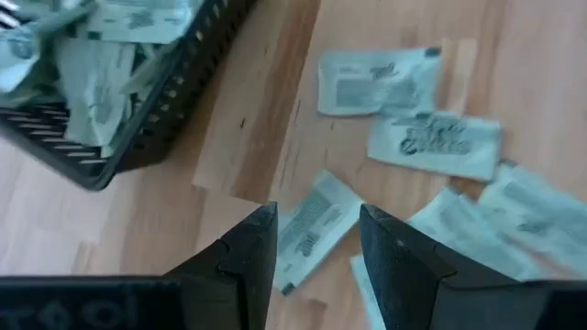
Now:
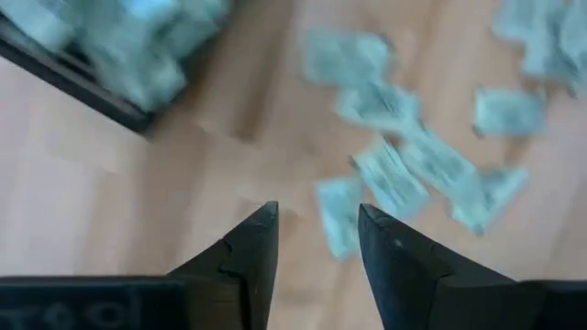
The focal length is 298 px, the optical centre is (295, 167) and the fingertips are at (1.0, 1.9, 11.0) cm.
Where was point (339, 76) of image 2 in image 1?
[372, 107]
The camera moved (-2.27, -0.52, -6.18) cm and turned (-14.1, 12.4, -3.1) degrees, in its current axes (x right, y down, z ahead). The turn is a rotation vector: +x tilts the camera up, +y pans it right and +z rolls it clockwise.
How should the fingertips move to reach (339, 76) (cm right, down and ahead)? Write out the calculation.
Match in image 1: (372, 107)
Lens distortion: small
With the camera's turn undone = (372, 107) rotated by (14.1, -12.4, 3.1) degrees = (314, 31)
Disparity in y = 31 - 76 = -45 px
Pixels from centre = 31 - 167 = -136 px
Depth = (focal length * move down - pixels from centre * move ahead) / disparity = (298 * (-0.52) - (-136) * (-6.18)) / (-45) = (-154.96 - 840.48) / (-45) = -995.44 / (-45) = 22.1 cm
Right of the camera = (x - centre x) * depth / focal length = (339 - 295) * 22.1 / 298 = 3.3 cm
Down from the camera = (y - centre y) * depth / focal length = (76 - 167) * 22.1 / 298 = -6.7 cm
From the fingertips = (right, down, depth) - fingertips = (3.3, -6.7, 22.1) - (1.0, 1.9, 11.0) = (2.3, -8.6, 11.1) cm
Would the fingertips close on that exact spot? no
